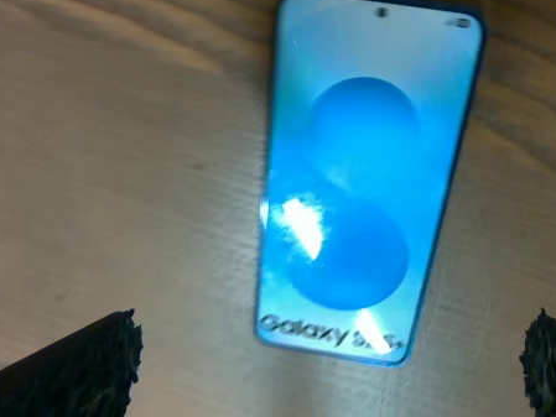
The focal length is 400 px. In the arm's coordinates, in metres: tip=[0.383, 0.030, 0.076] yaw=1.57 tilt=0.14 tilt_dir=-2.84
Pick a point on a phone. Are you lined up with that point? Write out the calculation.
Phone: at (377, 56)
Where the gripper would land: (340, 217)
Error right in the image ~ 0.012 m
Error up in the image ~ 0.064 m
Image right, in the arm's axes = (cos(yaw), sin(yaw)) = (cos(1.57), sin(1.57)) = (0.001, 1.000)
Image up, in the arm's axes = (-sin(yaw), cos(yaw)) = (-1.000, 0.001)
Move = error right * image right + error up * image up = 0.012 * (0.001, 1.000) + 0.064 * (-1.000, 0.001) = (-0.064, 0.012) m
Goal = tip + move = (0.383, 0.030) + (-0.064, 0.012) = (0.319, 0.042) m
Length of the move = sqrt((-0.064)**2 + 0.012**2) = 0.065 m
Lined up (within 0.02 m)? 0.065 >= 0.02, so no
